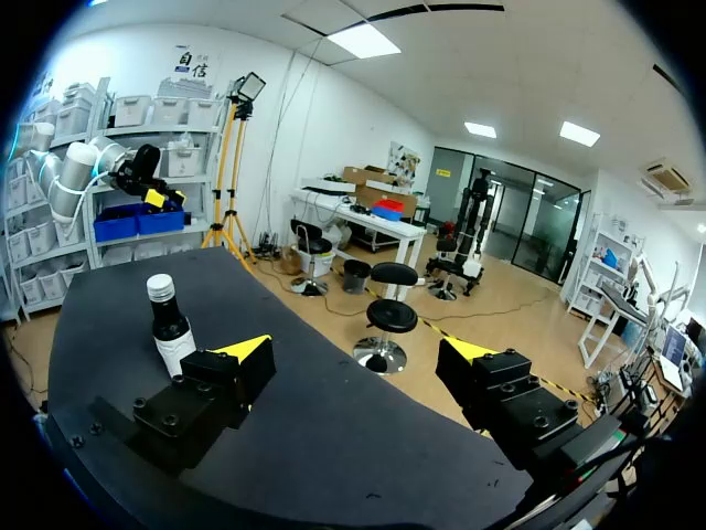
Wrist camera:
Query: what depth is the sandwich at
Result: not in the image
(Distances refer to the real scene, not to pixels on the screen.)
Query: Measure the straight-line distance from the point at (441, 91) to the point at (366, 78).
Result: 105 centimeters
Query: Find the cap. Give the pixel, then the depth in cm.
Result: (161, 286), 22 centimeters
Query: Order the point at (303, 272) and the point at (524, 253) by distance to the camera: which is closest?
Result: the point at (303, 272)
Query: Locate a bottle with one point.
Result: (172, 331)
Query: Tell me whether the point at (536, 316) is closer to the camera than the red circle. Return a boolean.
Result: not visible
